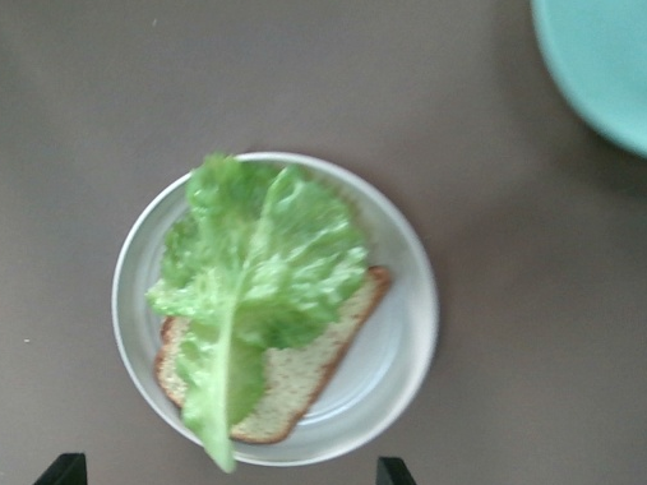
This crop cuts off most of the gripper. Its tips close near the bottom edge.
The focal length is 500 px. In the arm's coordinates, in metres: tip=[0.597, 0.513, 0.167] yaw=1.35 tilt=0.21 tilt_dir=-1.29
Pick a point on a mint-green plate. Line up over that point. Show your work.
Mint-green plate: pixel (605, 31)
Where the gripper would land: (290, 341)
Gap right in the image ≈ 0.161 m
Gap up in the image ≈ 0.166 m
Image right, in the arm's axes = (cos(yaw), sin(yaw)) = (cos(1.35), sin(1.35)) = (0.219, 0.976)
Image up, in the arm's axes = (-sin(yaw), cos(yaw)) = (-0.976, 0.219)
Move = gap right · image right + gap up · image up = 0.161 · (0.219, 0.976) + 0.166 · (-0.976, 0.219) = (-0.127, 0.193) m
Target = tip + move = (0.597, 0.513) + (-0.127, 0.193) = (0.470, 0.706) m
Length of the move = √((-0.127)² + 0.193²) = 0.231 m
Lined up before moving (within 0.02 m)? 0.231 ≥ 0.02, so no
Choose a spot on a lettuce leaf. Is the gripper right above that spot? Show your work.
Lettuce leaf: pixel (264, 257)
Where the gripper would land: (290, 341)
Gap right in the image ≈ -0.012 m
Gap up in the image ≈ 0.051 m
Image right, in the arm's axes = (cos(yaw), sin(yaw)) = (cos(1.35), sin(1.35)) = (0.219, 0.976)
Image up, in the arm's axes = (-sin(yaw), cos(yaw)) = (-0.976, 0.219)
Move = gap right · image right + gap up · image up = -0.012 · (0.219, 0.976) + 0.051 · (-0.976, 0.219) = (-0.052, -0.001) m
Target = tip + move = (0.597, 0.513) + (-0.052, -0.001) = (0.545, 0.512) m
Length of the move = √((-0.052)² + (-0.001)²) = 0.052 m
Lined up (within 0.02 m)? 0.052 ≥ 0.02, so no
